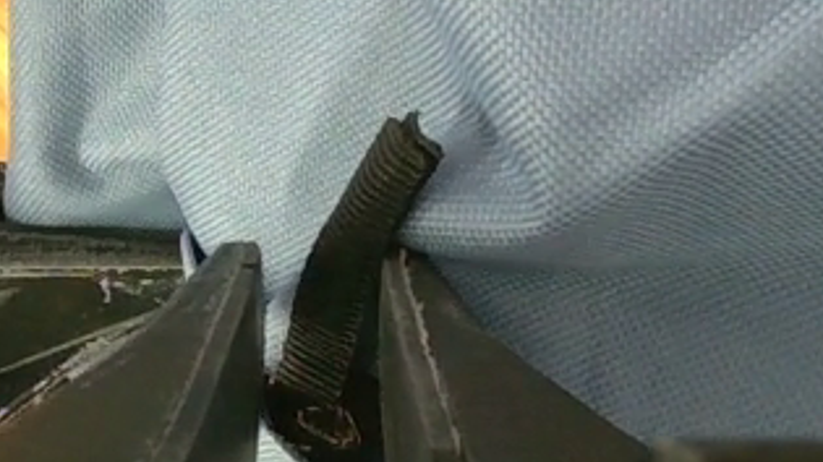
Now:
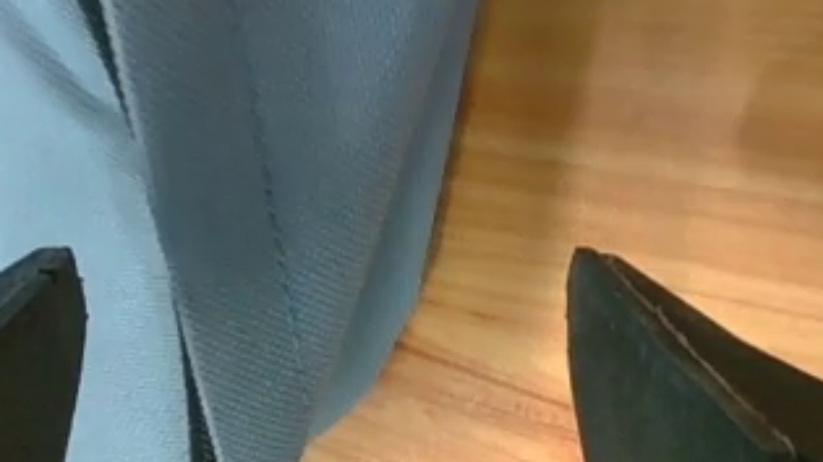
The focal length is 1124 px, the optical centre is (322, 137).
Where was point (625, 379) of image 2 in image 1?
on the gripper
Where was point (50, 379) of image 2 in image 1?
on the gripper
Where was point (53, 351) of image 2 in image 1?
on the gripper
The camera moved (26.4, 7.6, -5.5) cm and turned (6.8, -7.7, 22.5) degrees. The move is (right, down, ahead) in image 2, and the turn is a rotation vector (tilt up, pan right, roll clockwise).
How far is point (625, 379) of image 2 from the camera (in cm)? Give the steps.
Same point in image 1: it moves with the camera, so can't triangulate
Depth ≈ 11.4 cm
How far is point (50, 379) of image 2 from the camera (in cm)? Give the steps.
Same point in image 1: it moves with the camera, so can't triangulate
Depth ≈ 13.0 cm
